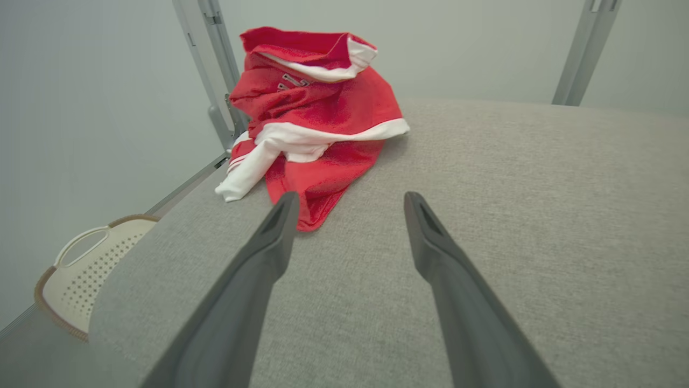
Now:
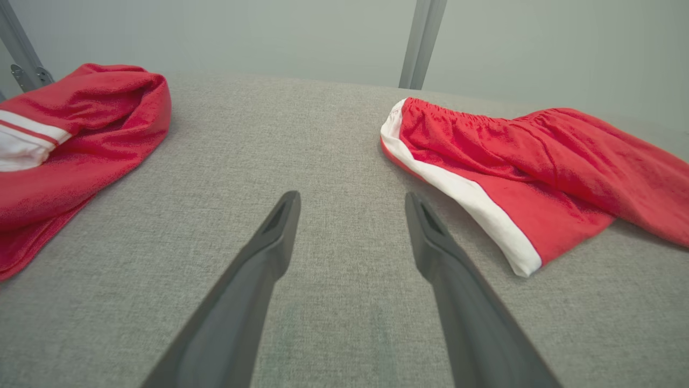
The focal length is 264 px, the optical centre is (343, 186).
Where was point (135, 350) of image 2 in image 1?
[413, 287]
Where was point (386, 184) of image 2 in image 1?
[592, 194]
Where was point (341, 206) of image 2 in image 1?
[552, 209]
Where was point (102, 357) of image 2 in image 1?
[391, 288]
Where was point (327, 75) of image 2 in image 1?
[472, 94]
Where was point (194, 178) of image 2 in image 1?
[416, 176]
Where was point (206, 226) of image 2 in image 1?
[439, 212]
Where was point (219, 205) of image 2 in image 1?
[444, 197]
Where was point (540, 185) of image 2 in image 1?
out of view
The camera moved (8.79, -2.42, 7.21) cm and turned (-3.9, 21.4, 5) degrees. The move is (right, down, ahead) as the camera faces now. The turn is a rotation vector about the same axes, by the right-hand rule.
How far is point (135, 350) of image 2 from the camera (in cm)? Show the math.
Match in image 1: (413, 287)
Lens distortion: too large to triangulate
Depth ~ 12.7 cm
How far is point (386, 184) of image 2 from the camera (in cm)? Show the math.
Match in image 1: (592, 194)
Lens distortion: too large to triangulate
Depth ~ 21.9 cm
